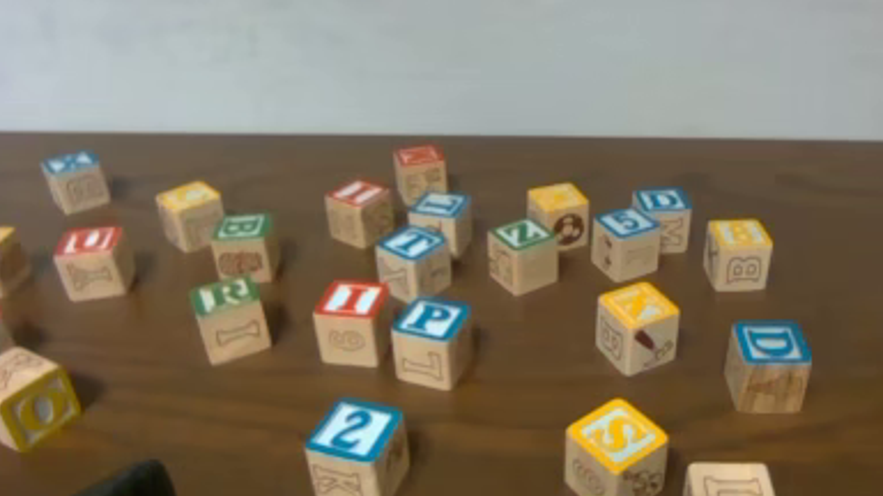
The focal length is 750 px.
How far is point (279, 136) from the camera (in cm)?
61.9
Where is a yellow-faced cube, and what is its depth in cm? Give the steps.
Pixel: (612, 439)
Edge pixels: (577, 420), (651, 494)
Apparent size = sqrt((651 - 577)^2 + (494 - 420)^2) = 105 px
True size ≈ 4.0 cm
Distance from the camera = focal length * true size / apparent size = 750 * 4.0 / 105 = 28.6 cm
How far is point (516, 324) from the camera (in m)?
0.396
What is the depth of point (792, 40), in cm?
56.8
